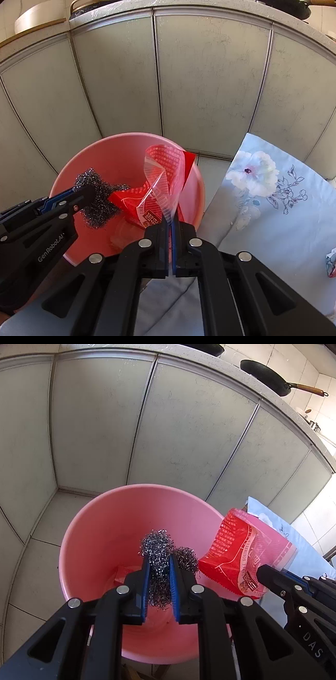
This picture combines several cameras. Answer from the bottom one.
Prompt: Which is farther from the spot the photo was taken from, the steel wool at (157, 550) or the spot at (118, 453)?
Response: spot at (118, 453)

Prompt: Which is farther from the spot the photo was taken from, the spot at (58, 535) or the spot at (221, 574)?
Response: spot at (58, 535)

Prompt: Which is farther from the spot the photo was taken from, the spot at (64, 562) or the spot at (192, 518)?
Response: spot at (192, 518)

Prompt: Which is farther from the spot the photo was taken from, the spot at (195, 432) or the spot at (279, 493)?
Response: spot at (279, 493)

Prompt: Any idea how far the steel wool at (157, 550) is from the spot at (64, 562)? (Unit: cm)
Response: 8.9

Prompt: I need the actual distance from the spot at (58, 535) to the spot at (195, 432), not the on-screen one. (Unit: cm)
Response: 71.0

